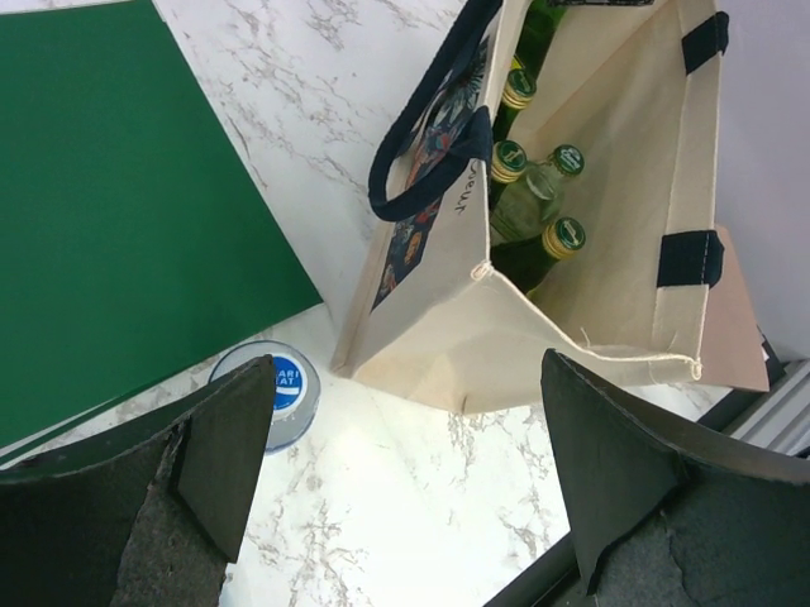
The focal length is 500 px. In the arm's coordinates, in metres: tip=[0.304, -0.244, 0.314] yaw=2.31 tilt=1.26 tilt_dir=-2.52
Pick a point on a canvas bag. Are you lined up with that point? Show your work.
Canvas bag: pixel (439, 331)
Where the gripper would land if it went straight down: (285, 447)
Gap right in the picture ≈ 0.061 m
Gap up in the picture ≈ 0.052 m
Picture right, in the arm's axes = (cos(yaw), sin(yaw)) = (cos(2.31), sin(2.31)) = (-0.674, 0.739)
Picture up, in the arm's axes = (-sin(yaw), cos(yaw)) = (-0.739, -0.674)
Move = gap right × picture right + gap up × picture up = 0.061 × (-0.674, 0.739) + 0.052 × (-0.739, -0.674) = (-0.080, 0.010) m
New position = tip + move = (0.304, -0.244) + (-0.080, 0.010) = (0.224, -0.234) m
Length of the move = √((-0.080)² + 0.010²) = 0.081 m
Lined up (within 0.02 m)? 0.081 ≥ 0.02, so no
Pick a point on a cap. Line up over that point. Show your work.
Cap: pixel (508, 154)
Where the gripper would land if it went straight down: (285, 447)
Gap right in the picture ≈ 0.112 m
Gap up in the picture ≈ 0.182 m
Picture right, in the arm's axes = (cos(yaw), sin(yaw)) = (cos(2.31), sin(2.31)) = (-0.674, 0.739)
Picture up, in the arm's axes = (-sin(yaw), cos(yaw)) = (-0.739, -0.674)
Move = gap right × picture right + gap up × picture up = 0.112 × (-0.674, 0.739) + 0.182 × (-0.739, -0.674) = (-0.210, -0.040) m
New position = tip + move = (0.304, -0.244) + (-0.210, -0.040) = (0.094, -0.284) m
Length of the move = √((-0.210)² + (-0.040)²) = 0.214 m
Lined up to begin with (within 0.02 m)? 0.214 ≥ 0.02, so no
